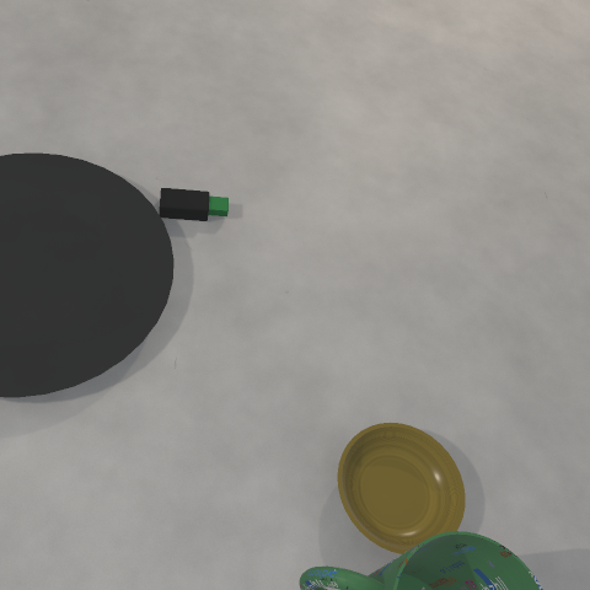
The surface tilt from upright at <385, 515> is 89 degrees.
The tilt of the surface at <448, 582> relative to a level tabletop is 89 degrees.
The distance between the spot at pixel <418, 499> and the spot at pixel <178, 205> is 11.1 in.
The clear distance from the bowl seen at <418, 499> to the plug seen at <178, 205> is 8.1 in.
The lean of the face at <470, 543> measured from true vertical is 1 degree.
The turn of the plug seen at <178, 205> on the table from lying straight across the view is 3 degrees.
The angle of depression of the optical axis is 56 degrees.
